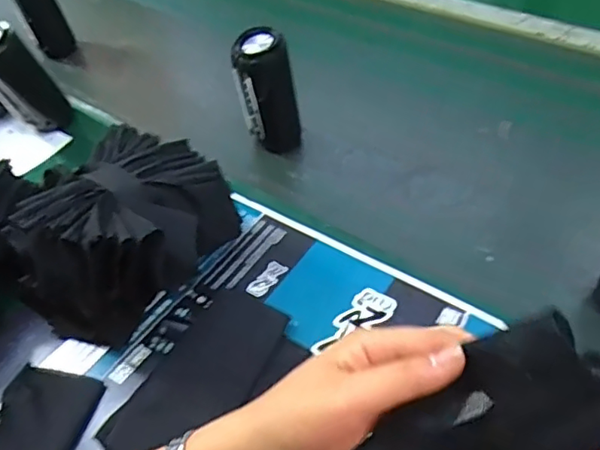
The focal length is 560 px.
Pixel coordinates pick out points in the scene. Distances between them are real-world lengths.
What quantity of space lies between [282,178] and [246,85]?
0.113 meters

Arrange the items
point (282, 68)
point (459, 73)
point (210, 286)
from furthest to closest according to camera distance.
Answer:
point (459, 73) → point (282, 68) → point (210, 286)

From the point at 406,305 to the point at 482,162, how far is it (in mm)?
227

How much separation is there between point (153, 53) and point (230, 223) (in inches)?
18.55

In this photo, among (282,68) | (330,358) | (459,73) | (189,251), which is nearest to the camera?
(330,358)

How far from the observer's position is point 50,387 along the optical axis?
0.476 metres

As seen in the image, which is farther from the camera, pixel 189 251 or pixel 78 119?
pixel 78 119

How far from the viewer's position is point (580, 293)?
1.787 feet

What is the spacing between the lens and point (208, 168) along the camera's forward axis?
1.716 ft

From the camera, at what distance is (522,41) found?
2.644ft

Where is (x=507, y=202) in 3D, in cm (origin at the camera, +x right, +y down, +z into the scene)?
(23.1, -2.5, 62.2)

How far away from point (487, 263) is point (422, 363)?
1.040 ft

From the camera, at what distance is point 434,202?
0.630 meters

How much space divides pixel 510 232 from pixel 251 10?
572mm

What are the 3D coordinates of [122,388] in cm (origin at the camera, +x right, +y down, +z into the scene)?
(-15.8, 14.5, 49.7)

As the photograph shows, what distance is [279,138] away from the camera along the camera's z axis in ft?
2.196

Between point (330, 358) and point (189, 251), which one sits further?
point (189, 251)

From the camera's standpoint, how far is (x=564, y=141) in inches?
25.92

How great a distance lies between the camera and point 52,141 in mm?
731

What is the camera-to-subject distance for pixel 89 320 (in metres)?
0.474

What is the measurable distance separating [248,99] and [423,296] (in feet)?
0.966

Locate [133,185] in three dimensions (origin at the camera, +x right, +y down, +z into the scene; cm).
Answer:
(-15.0, -3.6, 50.5)

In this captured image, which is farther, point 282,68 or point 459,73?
point 459,73
